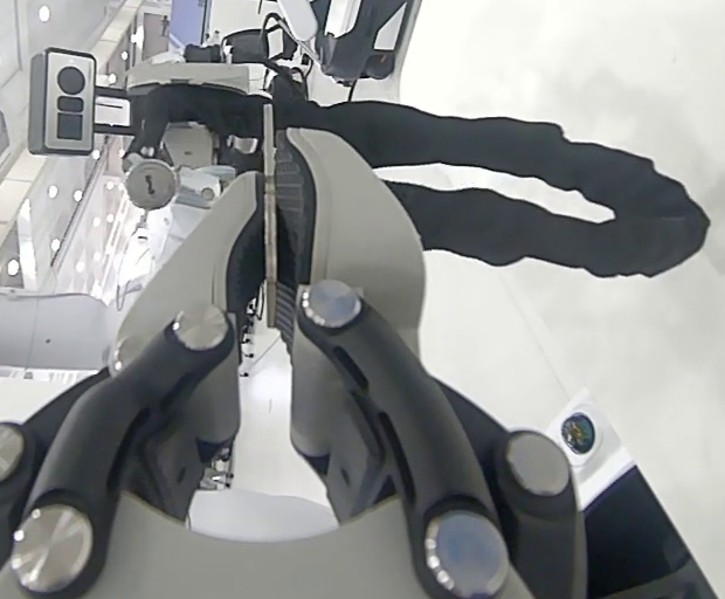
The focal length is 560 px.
- Is the distance from the camera to the spot at (684, 140) greater than the distance to the spot at (354, 557)?
- Yes
- Any idea how far the spot at (354, 557) is from the spot at (212, 240)?
- 5.6 cm
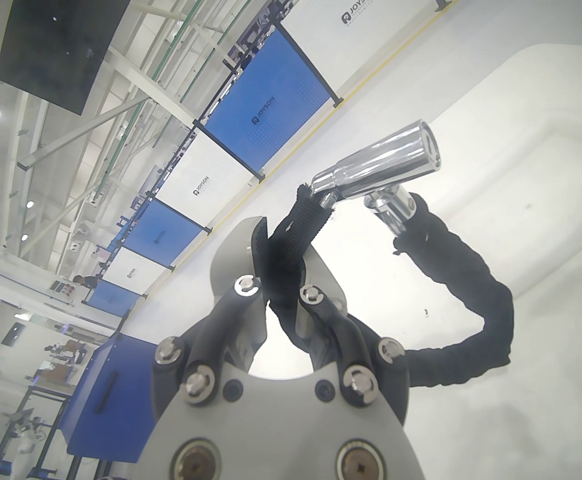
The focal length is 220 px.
- Is the distance from the camera to the raised lock at (381, 166) greater than the distance to the spot at (73, 333)?
- No
- Any idea how far the spot at (73, 333) is from the raised lock at (381, 166)?
- 704.5 cm
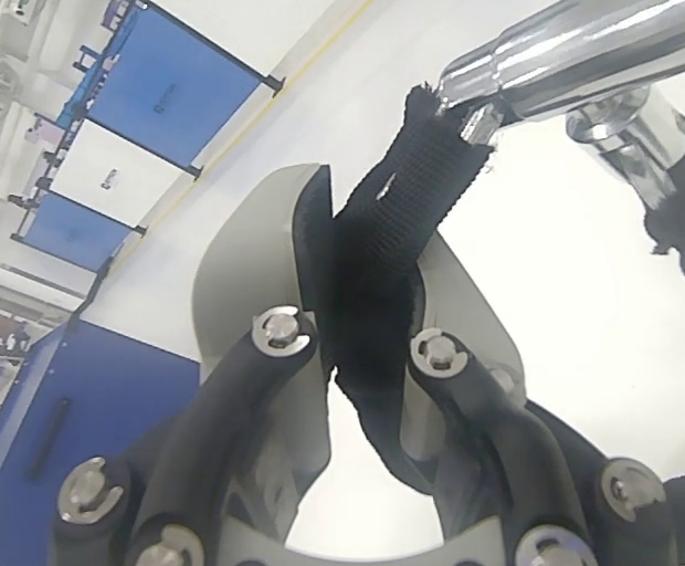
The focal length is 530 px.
- Is the distance from the camera to the spot at (656, 436) greater than the distance to the lock at (611, 41)?
- Yes
- Any idea how far the spot at (360, 485) is from the lock at (611, 41)?
- 49.3 cm
